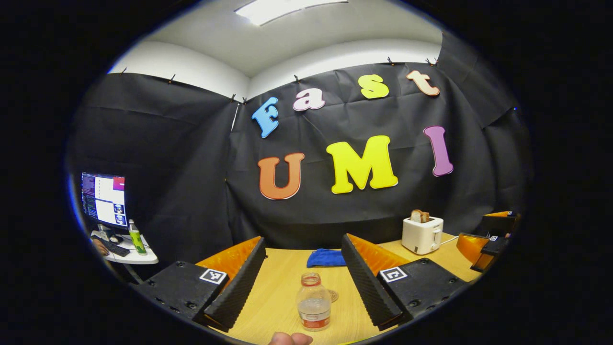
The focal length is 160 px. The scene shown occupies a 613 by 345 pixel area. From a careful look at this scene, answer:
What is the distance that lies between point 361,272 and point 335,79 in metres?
1.150

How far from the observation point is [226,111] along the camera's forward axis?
1.026 meters

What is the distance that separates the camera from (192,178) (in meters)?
0.688

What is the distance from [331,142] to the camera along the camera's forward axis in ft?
2.481

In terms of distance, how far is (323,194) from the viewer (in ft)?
2.317

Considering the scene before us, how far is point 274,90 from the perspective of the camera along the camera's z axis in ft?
3.416

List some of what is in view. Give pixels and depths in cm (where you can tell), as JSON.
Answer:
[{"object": "green bottle", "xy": [137, 237]}, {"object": "monitor", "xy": [103, 198]}, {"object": "small round flat disc", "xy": [334, 295]}, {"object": "white toaster", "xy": [422, 235], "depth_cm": 39.8}, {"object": "clear water bottle", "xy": [314, 302]}, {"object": "blue cloth", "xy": [327, 258], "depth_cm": 53.5}]

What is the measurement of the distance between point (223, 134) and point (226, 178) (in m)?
0.383

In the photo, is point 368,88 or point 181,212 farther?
point 368,88

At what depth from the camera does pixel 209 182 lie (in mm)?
767

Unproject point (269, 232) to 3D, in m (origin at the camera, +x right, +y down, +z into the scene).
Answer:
(-0.194, 0.354, 0.749)

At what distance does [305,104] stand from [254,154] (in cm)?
48.4

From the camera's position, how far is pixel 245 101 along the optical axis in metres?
1.147

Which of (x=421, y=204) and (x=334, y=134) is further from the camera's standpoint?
(x=334, y=134)

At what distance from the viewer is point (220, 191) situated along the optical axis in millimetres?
812

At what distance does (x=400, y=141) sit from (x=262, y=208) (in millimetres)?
823

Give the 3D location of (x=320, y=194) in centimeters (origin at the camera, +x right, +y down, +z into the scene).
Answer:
(6.8, 11.0, 71.1)
